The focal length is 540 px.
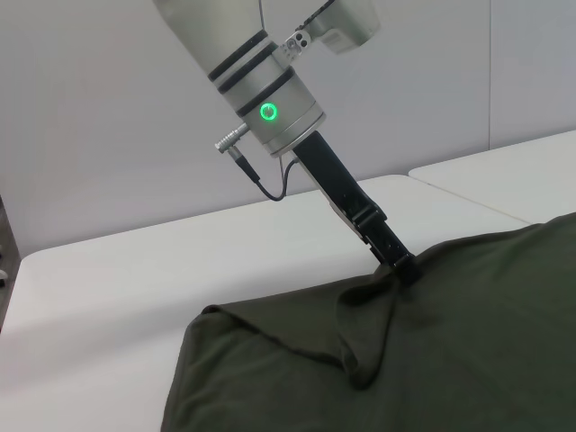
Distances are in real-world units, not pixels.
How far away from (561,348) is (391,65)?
1.901 feet

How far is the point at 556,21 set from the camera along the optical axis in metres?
0.954

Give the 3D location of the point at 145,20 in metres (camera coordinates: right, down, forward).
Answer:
(-0.199, -0.264, 0.735)

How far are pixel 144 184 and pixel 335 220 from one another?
0.290 meters

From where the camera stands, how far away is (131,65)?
0.749 metres

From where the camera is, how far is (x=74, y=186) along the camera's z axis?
0.777 metres

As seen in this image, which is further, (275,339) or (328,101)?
(328,101)

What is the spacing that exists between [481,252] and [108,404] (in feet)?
1.282

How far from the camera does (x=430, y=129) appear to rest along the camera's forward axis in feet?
3.095

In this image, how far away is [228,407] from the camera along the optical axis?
0.388m

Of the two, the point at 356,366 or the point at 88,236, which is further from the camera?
the point at 88,236

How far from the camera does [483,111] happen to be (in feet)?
3.173

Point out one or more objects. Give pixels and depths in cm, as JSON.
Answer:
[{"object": "cloth", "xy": [405, 361], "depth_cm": 42.0}]

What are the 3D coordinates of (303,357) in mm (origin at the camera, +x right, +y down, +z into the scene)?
(8, 113, 437)

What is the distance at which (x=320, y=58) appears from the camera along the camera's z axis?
2.740 feet

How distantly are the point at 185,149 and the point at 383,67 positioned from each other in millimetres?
341

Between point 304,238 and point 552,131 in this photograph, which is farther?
point 552,131

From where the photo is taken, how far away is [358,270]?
599 mm
